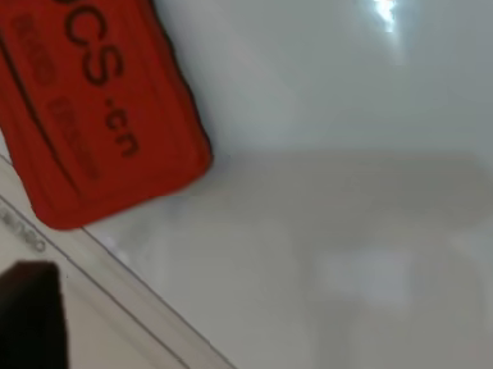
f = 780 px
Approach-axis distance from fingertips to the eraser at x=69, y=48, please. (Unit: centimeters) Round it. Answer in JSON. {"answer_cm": 13}
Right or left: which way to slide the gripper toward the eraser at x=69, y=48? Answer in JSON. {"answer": "left"}
